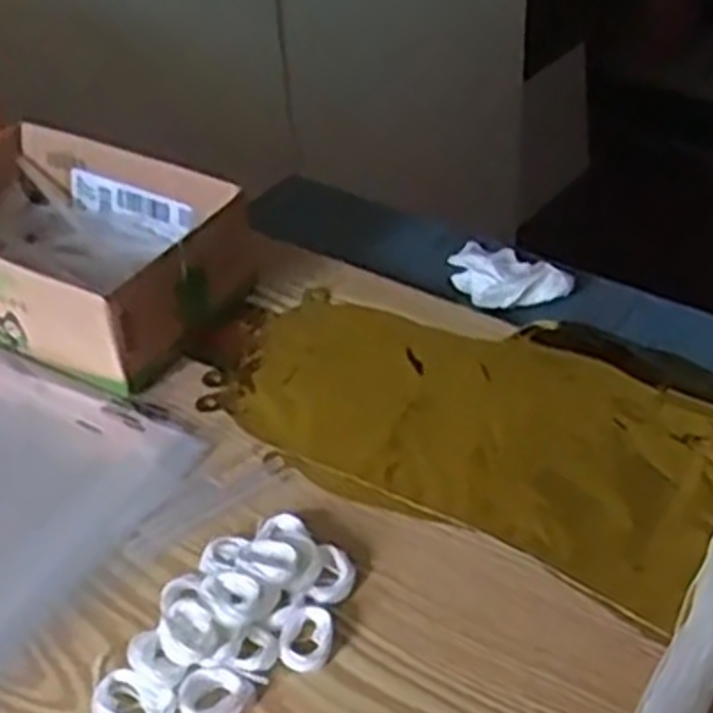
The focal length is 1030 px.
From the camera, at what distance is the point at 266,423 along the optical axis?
57.7cm

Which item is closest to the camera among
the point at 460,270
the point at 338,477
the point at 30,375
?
the point at 338,477

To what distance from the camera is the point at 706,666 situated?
0.42m

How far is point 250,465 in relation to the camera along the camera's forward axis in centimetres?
55.3

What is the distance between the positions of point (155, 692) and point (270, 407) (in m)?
0.19

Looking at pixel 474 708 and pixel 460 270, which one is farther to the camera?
pixel 460 270

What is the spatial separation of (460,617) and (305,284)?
0.28m

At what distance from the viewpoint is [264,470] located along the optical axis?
55.1 cm

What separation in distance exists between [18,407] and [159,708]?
0.22m

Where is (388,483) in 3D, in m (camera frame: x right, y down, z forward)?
(0.016, 0.065, 0.529)

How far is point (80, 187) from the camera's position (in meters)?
0.70

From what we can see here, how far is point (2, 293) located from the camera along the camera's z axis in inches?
23.73

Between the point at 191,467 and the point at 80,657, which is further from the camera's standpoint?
the point at 191,467

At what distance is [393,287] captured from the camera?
2.191ft

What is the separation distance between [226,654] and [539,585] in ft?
0.48

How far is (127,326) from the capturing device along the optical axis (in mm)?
578

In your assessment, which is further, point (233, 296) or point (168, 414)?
point (233, 296)

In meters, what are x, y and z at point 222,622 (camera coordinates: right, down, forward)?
(-0.057, 0.115, 0.451)

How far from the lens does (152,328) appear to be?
0.60 m

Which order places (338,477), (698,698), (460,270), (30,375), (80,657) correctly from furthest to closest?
(460,270), (30,375), (338,477), (80,657), (698,698)

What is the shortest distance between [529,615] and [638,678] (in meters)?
0.06

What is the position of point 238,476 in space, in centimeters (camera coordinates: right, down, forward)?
(-6.1, 6.3, 54.7)

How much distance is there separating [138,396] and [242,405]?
2.42 inches
